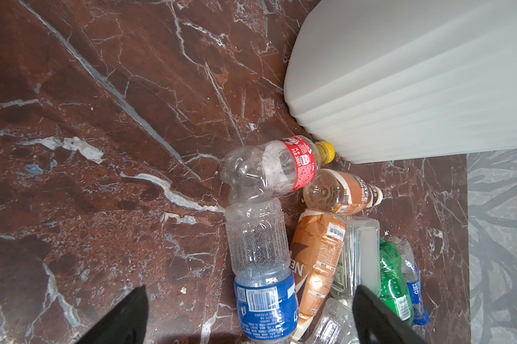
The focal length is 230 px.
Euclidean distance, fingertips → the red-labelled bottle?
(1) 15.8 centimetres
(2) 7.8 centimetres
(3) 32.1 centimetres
1
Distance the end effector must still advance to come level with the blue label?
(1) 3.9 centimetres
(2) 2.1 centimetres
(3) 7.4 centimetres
3
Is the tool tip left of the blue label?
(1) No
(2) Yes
2
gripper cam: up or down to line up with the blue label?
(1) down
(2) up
1
